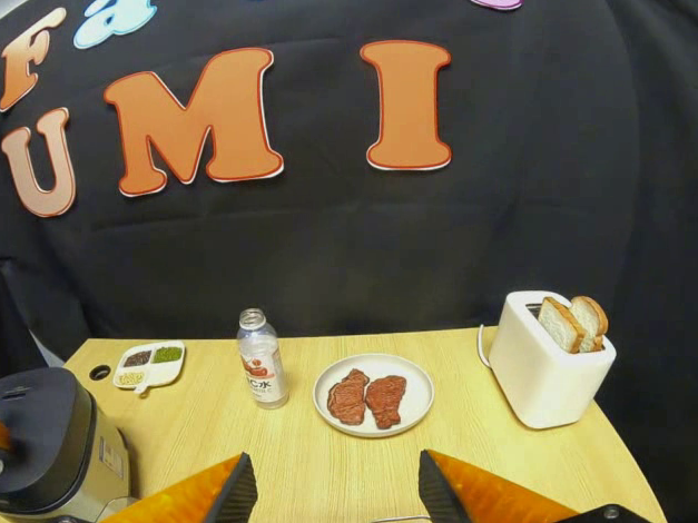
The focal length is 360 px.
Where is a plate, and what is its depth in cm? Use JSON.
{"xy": [380, 364], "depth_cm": 64.9}
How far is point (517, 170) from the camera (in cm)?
59.5
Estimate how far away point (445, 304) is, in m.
0.758
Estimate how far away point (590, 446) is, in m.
0.399
